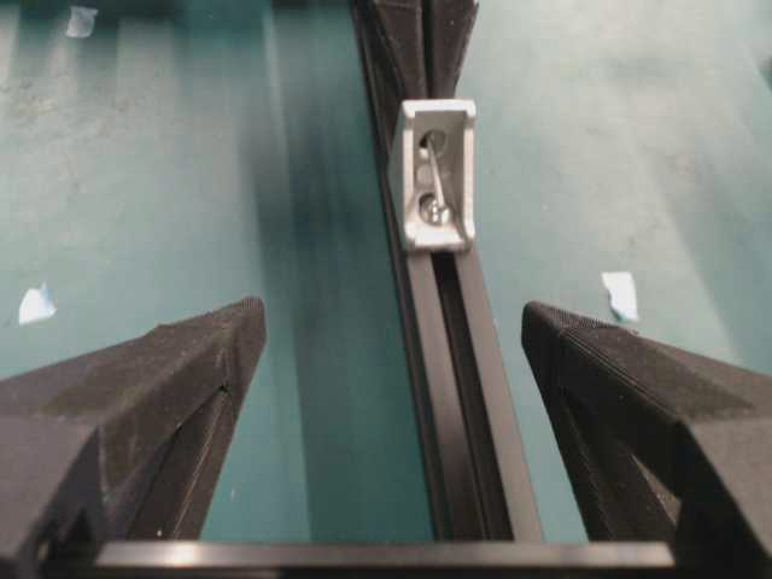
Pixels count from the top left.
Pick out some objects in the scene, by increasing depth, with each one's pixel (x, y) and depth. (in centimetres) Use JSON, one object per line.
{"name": "metal screw", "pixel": [434, 210], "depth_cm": 20.5}
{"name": "silver metal bracket", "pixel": [431, 169], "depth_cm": 20.7}
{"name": "white paper scrap", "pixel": [36, 305], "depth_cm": 21.9}
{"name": "white paper scrap", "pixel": [620, 286], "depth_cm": 25.0}
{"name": "white paper scrap", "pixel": [82, 19], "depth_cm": 28.7}

